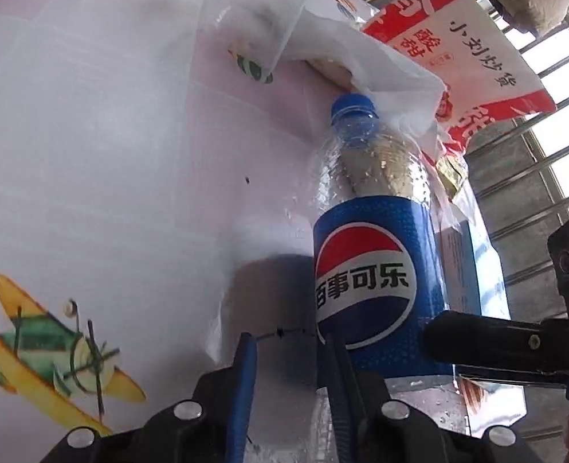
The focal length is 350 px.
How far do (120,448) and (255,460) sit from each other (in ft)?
0.24

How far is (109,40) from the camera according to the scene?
15.4cm

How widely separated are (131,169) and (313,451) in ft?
0.46

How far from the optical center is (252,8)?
0.20 metres

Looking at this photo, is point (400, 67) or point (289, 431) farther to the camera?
point (400, 67)

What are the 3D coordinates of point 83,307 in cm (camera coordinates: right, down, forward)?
(-6.7, 2.4, 10.2)

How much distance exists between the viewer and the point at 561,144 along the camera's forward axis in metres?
0.80

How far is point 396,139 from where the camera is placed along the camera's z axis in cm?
15.5

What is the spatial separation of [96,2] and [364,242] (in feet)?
0.67

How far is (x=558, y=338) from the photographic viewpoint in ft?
0.29

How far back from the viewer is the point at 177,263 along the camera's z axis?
133 mm

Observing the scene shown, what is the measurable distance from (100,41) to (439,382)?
0.716ft

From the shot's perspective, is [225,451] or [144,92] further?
[144,92]

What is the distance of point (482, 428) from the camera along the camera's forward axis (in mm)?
230

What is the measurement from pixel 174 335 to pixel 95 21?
17.4 cm

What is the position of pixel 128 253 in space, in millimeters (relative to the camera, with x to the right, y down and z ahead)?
(-58, 7, 121)

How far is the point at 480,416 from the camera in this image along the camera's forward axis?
0.766ft

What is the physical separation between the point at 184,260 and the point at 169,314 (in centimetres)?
2.3

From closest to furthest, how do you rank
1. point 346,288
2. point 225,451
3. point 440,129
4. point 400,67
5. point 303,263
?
point 225,451 < point 346,288 < point 303,263 < point 400,67 < point 440,129

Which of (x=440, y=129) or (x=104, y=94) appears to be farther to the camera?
(x=440, y=129)

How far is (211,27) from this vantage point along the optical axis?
219mm

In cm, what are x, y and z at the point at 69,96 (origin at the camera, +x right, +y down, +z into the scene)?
(-9.5, -6.2, 12.7)

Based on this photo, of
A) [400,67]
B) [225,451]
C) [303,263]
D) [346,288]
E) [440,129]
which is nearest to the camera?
[225,451]
